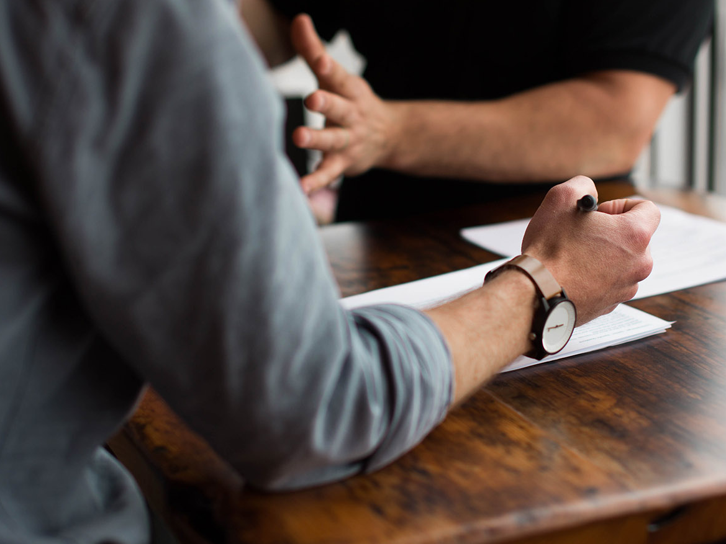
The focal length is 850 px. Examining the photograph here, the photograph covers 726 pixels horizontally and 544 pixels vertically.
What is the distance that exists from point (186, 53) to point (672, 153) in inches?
79.7

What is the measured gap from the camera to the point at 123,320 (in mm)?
542

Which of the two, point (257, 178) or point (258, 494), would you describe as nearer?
point (257, 178)

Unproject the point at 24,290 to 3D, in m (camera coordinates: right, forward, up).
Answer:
(-0.21, 0.55, -0.01)

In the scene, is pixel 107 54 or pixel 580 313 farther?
pixel 580 313

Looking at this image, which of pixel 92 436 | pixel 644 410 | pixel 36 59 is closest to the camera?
pixel 36 59

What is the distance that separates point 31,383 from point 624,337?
1.89 feet

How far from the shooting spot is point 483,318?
732 millimetres

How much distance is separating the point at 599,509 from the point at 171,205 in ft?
1.19

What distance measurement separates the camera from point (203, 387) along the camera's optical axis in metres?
0.57

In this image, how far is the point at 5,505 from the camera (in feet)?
1.93

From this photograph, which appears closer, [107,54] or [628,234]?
[107,54]

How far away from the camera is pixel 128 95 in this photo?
50cm

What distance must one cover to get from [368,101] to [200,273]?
78 cm

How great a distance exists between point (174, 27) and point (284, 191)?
12 centimetres

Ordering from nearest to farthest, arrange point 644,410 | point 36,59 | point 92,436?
point 36,59 → point 92,436 → point 644,410

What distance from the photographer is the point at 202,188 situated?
1.72ft

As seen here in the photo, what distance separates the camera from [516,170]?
4.61 feet

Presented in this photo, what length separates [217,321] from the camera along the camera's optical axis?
1.78 ft

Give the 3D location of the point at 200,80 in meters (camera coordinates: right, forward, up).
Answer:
(-0.10, 0.52, 0.11)

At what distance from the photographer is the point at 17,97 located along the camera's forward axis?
1.60 ft

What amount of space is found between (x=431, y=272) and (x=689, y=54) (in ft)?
2.17

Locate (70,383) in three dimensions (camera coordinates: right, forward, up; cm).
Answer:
(-20, 60, -8)
